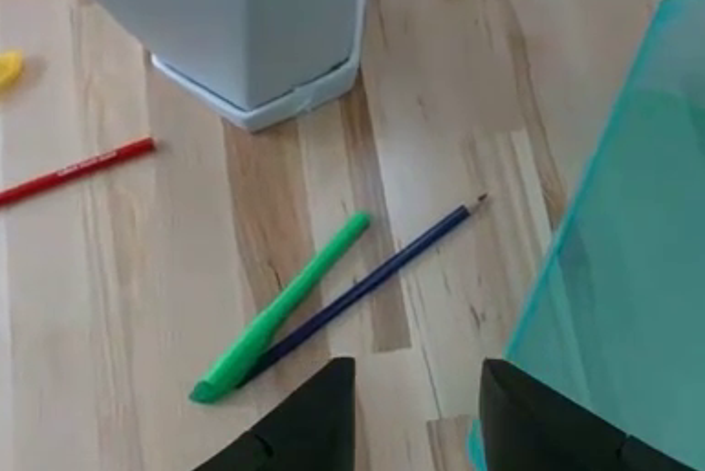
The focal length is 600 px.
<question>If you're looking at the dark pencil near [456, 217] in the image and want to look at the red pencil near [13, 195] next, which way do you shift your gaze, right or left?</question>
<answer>left</answer>
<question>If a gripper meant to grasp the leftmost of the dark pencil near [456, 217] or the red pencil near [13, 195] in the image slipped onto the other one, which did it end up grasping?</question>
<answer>the dark pencil</answer>
